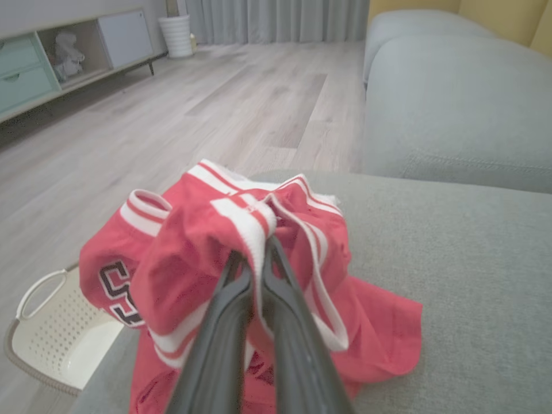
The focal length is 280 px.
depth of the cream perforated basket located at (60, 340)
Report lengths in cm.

53.1 centimetres

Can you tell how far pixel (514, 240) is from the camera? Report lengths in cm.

26.7 centimetres

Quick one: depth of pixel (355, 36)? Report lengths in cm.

321.5 centimetres

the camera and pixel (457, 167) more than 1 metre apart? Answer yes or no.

no

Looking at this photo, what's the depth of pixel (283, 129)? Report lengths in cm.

141.3 centimetres

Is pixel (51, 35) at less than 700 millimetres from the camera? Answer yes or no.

no

